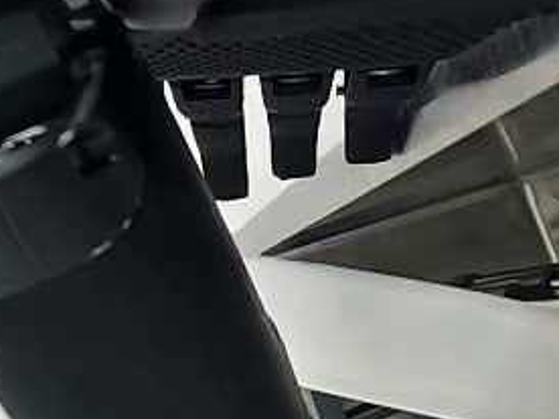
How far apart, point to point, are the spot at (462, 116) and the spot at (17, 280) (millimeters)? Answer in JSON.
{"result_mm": 96}

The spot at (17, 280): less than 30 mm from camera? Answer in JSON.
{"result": false}

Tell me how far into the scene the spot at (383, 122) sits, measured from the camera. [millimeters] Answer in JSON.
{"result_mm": 132}

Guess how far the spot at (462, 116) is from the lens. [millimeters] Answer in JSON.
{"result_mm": 126}

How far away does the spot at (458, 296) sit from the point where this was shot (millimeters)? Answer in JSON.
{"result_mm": 150}

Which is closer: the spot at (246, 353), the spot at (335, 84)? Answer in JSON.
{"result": "spot at (246, 353)"}

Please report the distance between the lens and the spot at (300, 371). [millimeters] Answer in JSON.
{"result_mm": 162}

